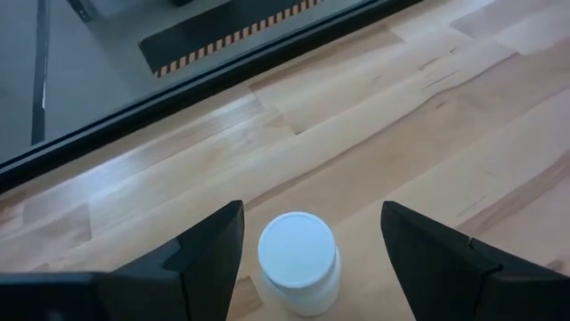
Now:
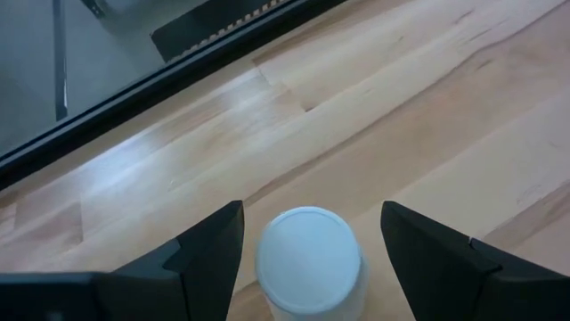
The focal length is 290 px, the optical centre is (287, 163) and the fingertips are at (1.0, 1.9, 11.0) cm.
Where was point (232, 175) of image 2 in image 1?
[230, 185]
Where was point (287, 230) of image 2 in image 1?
[284, 228]
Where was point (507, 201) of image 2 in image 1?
[451, 215]
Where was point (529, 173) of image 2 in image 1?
[469, 194]
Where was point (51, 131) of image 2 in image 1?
[47, 145]
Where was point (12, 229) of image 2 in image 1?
[20, 226]
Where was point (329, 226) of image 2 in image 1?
[316, 229]
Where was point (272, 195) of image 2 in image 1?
[265, 203]
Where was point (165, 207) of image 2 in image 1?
[168, 211]
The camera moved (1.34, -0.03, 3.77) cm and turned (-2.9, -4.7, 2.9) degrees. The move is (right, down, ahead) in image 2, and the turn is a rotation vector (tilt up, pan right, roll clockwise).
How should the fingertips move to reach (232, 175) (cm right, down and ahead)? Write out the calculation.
Same point in image 1: (230, 185)
Lens distortion: small
Without the rotation = (230, 185) rotated by (2.9, 4.7, -2.9) degrees = (255, 172)
Parallax in x = 255 − 232 = 23 px
Pixels from centre = 255 − 287 = -32 px
Depth = (focal length × move right − pixels from centre × move ahead) / parallax = (290 × 1.34 − (-32) × 3.77) / 23 = (388.6 − (-120.64)) / 23 = 509.24 / 23 = 22.1 cm
Right of the camera = (x − centre x) × depth / focal length = (232 − 287) × 22.1 / 290 = -4.2 cm
Down from the camera = (y − centre y) × depth / focal length = (175 − 163) × 22.1 / 290 = 0.9 cm
From the fingertips = (right, down, depth) − fingertips = (-4.2, 0.9, 22.1) − (1.0, 1.9, 11.0) = (-5.2, -1.0, 11.1) cm
Between the fingers? no
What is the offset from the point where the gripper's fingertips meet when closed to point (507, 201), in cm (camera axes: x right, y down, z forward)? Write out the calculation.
Same point in image 1: (451, 215)
Lens distortion: small
Without the rotation = (451, 215) rotated by (2.9, 4.7, -2.9) degrees = (485, 193)
Parallax in x = 485 − 507 = -22 px
Pixels from centre = 485 − 287 = 198 px
Depth = (focal length × move right − pixels from centre × move ahead) / parallax = (290 × 1.34 − 198 × 3.77) / (-22) = (388.6 − 746.46) / (-22) = -357.86 / (-22) = 16.3 cm
Right of the camera = (x − centre x) × depth / focal length = (507 − 287) × 16.3 / 290 = 12.4 cm
Down from the camera = (y − centre y) × depth / focal length = (201 − 163) × 16.3 / 290 = 2.1 cm
From the fingertips = (right, down, depth) − fingertips = (12.4, 2.1, 16.3) − (1.0, 1.9, 11.0) = (11.4, 0.2, 5.3) cm
Between the fingers? no
